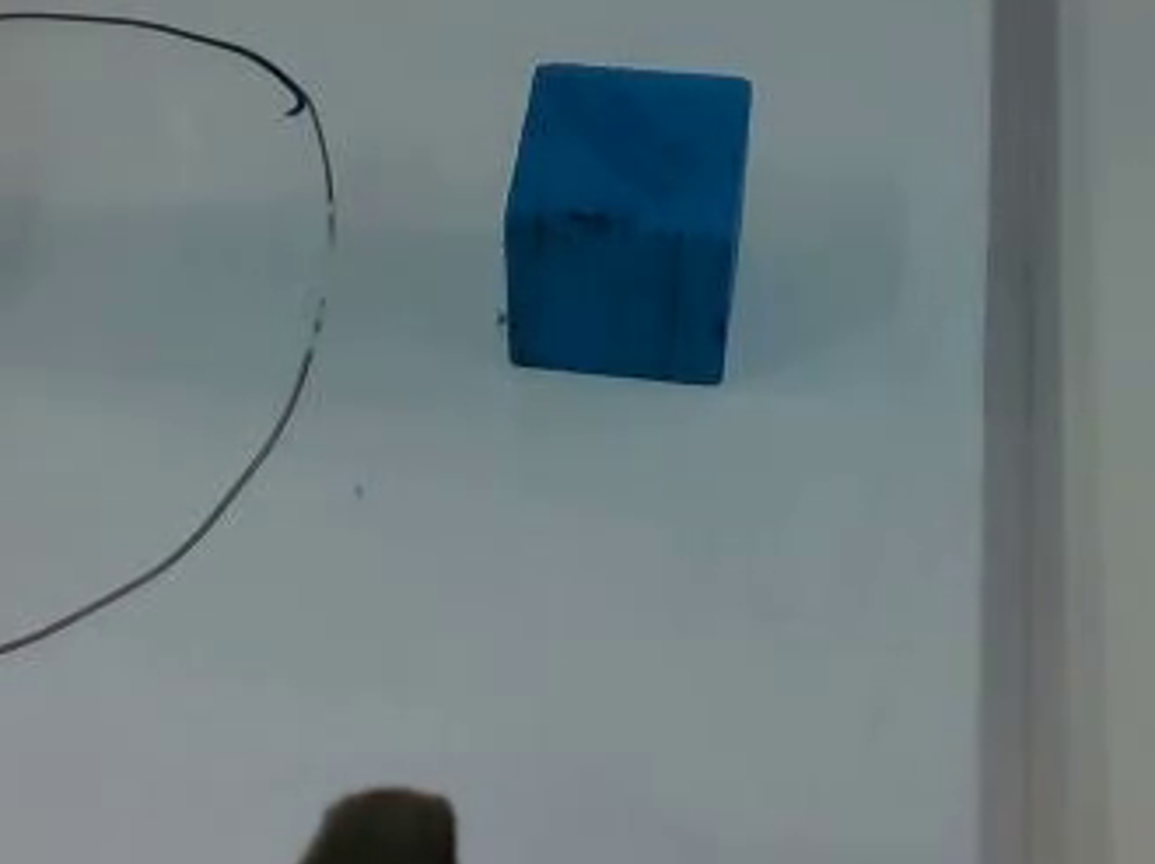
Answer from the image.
**Question:** need width of the whole blue cube
[inches] A rough figure will do.
**Answer:** 2

**Question:** What's the overall length of the whole blue cube, in inches? A rough figure will do.
**Answer:** 3

